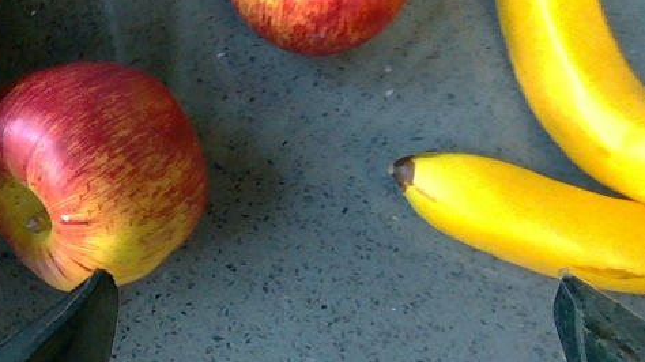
After turning this image a quarter turn clockwise, is the apple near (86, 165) above or below the yellow banana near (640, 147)?
=> above
Would you agree or disagree that, from the camera's view, the apple is not on the gripper's right?
=> agree
